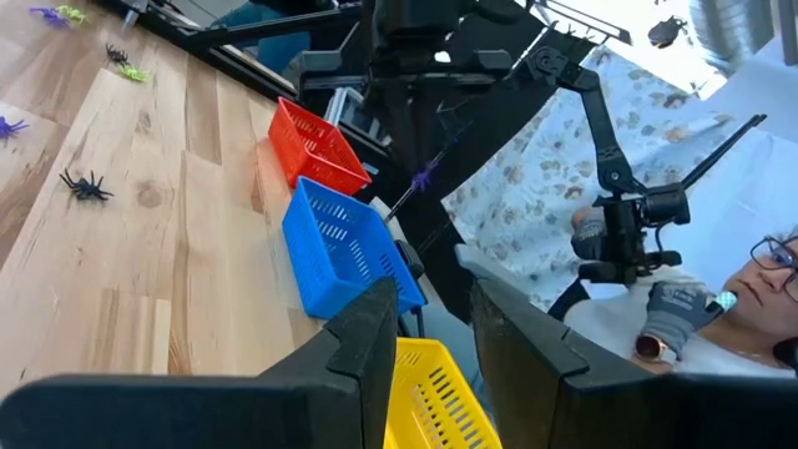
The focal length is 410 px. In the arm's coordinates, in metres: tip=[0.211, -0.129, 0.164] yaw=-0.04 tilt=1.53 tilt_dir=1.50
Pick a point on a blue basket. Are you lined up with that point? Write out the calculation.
Blue basket: pixel (342, 248)
Where the gripper would land if lowered straight down: below the picture
Gap right in the picture ≈ 0.026 m
Gap up in the picture ≈ 0.342 m
Picture right, in the arm's axes = (cos(yaw), sin(yaw)) = (cos(-0.04), sin(-0.04)) = (0.999, -0.040)
Picture up, in the arm's axes = (-sin(yaw), cos(yaw)) = (0.040, 0.999)
Move = gap right × picture right + gap up × picture up = 0.026 × (0.999, -0.040) + 0.342 × (0.040, 0.999) = (0.040, 0.341) m
New position = tip + move = (0.211, -0.129) + (0.040, 0.341) = (0.251, 0.212) m
Length of the move = √(0.040² + 0.341²) = 0.343 m
Lined up (within 0.02 m)? 0.343 ≥ 0.02, so no
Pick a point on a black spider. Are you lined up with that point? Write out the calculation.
Black spider: pixel (84, 188)
Where the gripper would land if lowered straight down: below the picture
Gap right in the picture ≈ -0.179 m
Gap up in the picture ≈ 0.192 m
Picture right, in the arm's axes = (cos(yaw), sin(yaw)) = (cos(-0.04), sin(-0.04)) = (0.999, -0.040)
Picture up, in the arm's axes = (-sin(yaw), cos(yaw)) = (0.040, 0.999)
Move = gap right × picture right + gap up × picture up = -0.179 × (0.999, -0.040) + 0.192 × (0.040, 0.999) = (-0.171, 0.199) m
New position = tip + move = (0.211, -0.129) + (-0.171, 0.199) = (0.040, 0.070) m
Length of the move = √((-0.171)² + 0.199²) = 0.262 m
Lined up (within 0.02 m)? 0.262 ≥ 0.02, so no
